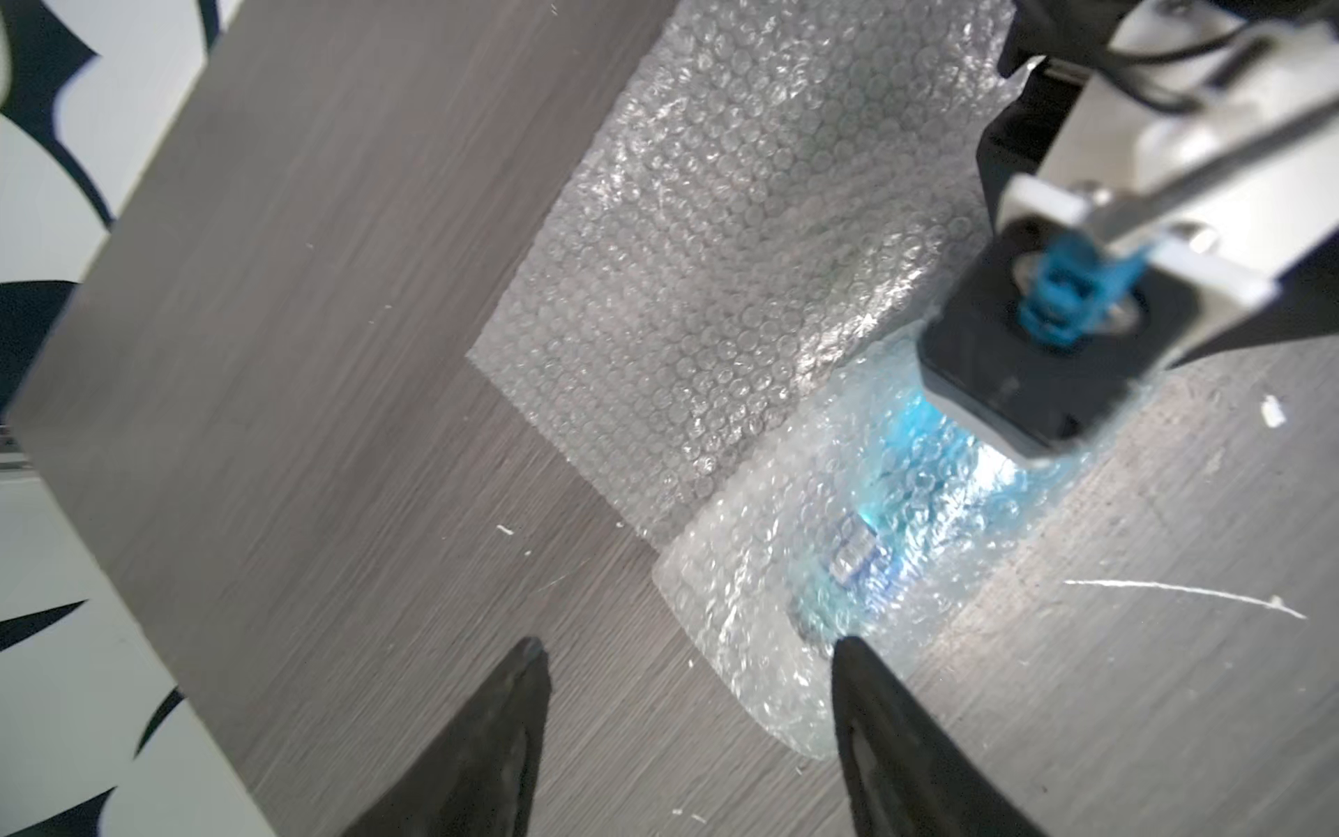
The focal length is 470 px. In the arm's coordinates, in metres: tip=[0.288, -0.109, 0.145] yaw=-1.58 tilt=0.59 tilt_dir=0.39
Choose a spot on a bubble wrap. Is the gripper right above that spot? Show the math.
Bubble wrap: at (764, 222)
Going straight down, the gripper lands at: (751, 535)
Gap right in the image: about 0.009 m
Gap up in the image: about 0.141 m
Image right, in the arm's axes = (cos(yaw), sin(yaw)) = (cos(-1.58), sin(-1.58)) = (-0.009, -1.000)
Image up, in the arm's axes = (-sin(yaw), cos(yaw)) = (1.000, -0.009)
Move = gap right * image right + gap up * image up = 0.009 * (-0.009, -1.000) + 0.141 * (1.000, -0.009) = (0.141, -0.010) m
Target = tip + move = (0.288, -0.109) + (0.141, -0.010) = (0.429, -0.119) m
Distance to move = sqrt(0.141^2 + (-0.010)^2) = 0.141 m
Lined up (within 0.02 m)? 0.141 >= 0.02, so no
